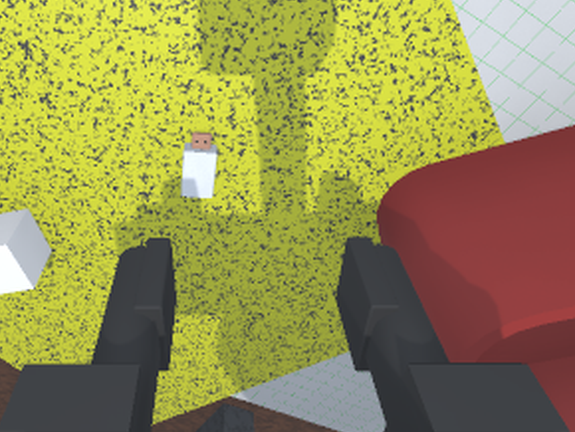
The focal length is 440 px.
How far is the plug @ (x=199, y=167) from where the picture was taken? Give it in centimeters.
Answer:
The camera is 18.2 centimeters from the plug @ (x=199, y=167).
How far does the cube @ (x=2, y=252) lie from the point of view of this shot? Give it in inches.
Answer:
Its depth is about 6.8 inches.
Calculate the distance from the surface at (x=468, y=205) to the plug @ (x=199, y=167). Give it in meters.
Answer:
Best guess: 0.107 meters.
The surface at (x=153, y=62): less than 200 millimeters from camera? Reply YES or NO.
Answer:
YES
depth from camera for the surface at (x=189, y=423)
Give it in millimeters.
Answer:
1921 millimeters.
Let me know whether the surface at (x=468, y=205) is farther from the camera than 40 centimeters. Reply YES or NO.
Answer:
NO
